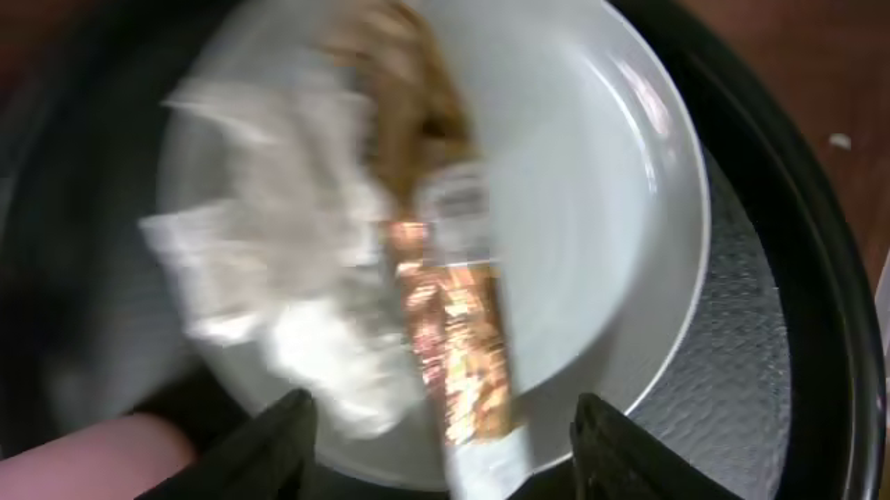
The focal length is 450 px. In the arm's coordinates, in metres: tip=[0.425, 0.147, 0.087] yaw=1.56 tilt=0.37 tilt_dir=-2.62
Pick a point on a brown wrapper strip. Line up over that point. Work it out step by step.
Brown wrapper strip: pixel (452, 334)
Spot straight below the gripper: (474, 336)
Gap right in the image ≈ -0.007 m
Gap up in the image ≈ 0.000 m
Image right, in the arm's axes = (cos(yaw), sin(yaw)) = (cos(1.56), sin(1.56)) = (0.011, 1.000)
Image up, in the arm's axes = (-sin(yaw), cos(yaw)) = (-1.000, 0.011)
Move = gap right × image right + gap up × image up = -0.007 × (0.011, 1.000) + 0.000 × (-1.000, 0.011) = (0.000, -0.007) m
New position = tip + move = (0.425, 0.147) + (0.000, -0.007) = (0.425, 0.140) m
Length of the move = √(0.000² + (-0.007)²) = 0.007 m
Lined up before the move (within 0.02 m)? 0.007 < 0.02, so yes
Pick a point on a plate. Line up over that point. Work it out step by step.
Plate: pixel (611, 209)
Spot straight below the gripper: (474, 336)
Gap right in the image ≈ 0.047 m
Gap up in the image ≈ 0.043 m
Image right, in the arm's axes = (cos(yaw), sin(yaw)) = (cos(1.56), sin(1.56)) = (0.011, 1.000)
Image up, in the arm's axes = (-sin(yaw), cos(yaw)) = (-1.000, 0.011)
Move = gap right × image right + gap up × image up = 0.047 × (0.011, 1.000) + 0.043 × (-1.000, 0.011) = (-0.042, 0.047) m
New position = tip + move = (0.425, 0.147) + (-0.042, 0.047) = (0.383, 0.194) m
Length of the move = √((-0.042)² + 0.047²) = 0.063 m
Lined up before the move (within 0.02 m)? 0.063 ≥ 0.02, so no
